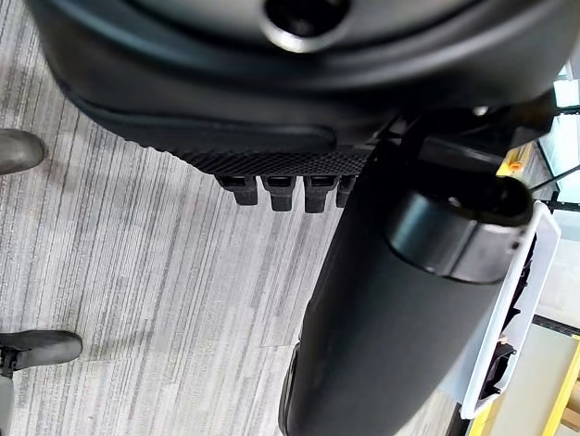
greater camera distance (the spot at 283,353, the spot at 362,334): The spot at 283,353
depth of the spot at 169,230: 613 mm
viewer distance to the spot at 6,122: 471 mm
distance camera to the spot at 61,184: 517 mm
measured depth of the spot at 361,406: 82 mm
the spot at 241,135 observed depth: 64 mm
